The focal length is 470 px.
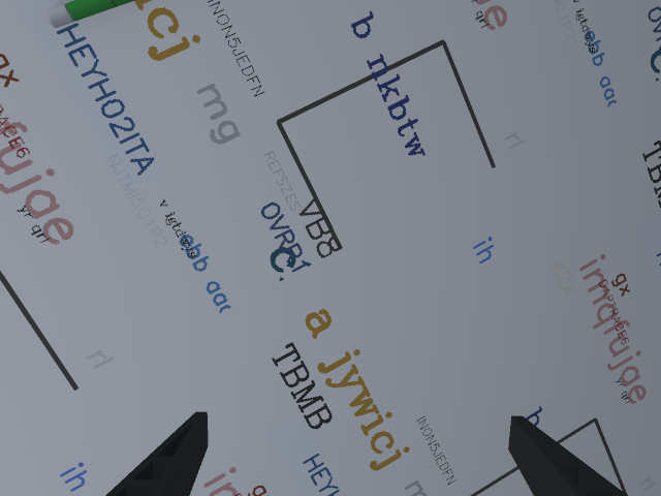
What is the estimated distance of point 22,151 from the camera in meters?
0.292

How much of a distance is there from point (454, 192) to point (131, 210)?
228mm

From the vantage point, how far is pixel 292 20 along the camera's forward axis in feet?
1.028

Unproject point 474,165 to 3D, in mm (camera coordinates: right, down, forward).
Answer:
(108, -61, 352)

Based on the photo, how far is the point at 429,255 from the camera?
35.4 centimetres

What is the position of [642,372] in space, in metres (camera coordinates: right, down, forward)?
(0.270, 0.108, 0.407)

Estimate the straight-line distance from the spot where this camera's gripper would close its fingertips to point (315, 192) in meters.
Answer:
0.217

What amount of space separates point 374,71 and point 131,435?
0.305 m

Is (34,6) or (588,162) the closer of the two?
(34,6)

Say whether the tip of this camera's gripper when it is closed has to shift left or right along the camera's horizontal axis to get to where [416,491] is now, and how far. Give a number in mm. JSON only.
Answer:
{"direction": "right", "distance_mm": 61}

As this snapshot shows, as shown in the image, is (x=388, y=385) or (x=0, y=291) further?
(x=388, y=385)

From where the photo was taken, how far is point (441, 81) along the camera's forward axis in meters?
0.339

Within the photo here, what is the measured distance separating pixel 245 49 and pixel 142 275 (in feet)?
0.542

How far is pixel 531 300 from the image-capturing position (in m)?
0.376

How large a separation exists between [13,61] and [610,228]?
0.442 metres

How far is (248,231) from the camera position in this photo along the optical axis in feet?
1.067

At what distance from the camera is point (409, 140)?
340 millimetres

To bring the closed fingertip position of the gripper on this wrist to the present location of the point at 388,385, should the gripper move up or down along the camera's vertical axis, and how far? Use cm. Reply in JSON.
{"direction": "down", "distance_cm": 5.4}

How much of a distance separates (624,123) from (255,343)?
33.3 cm

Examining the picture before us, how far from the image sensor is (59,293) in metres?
0.306

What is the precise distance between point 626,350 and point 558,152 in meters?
0.182

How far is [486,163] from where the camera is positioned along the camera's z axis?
13.93 inches

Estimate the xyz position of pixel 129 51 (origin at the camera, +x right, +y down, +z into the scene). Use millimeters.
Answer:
(-127, -124, 297)

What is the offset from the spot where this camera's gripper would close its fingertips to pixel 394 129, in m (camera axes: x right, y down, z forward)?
(0.037, -0.137, 0.202)

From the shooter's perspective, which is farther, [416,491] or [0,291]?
[416,491]
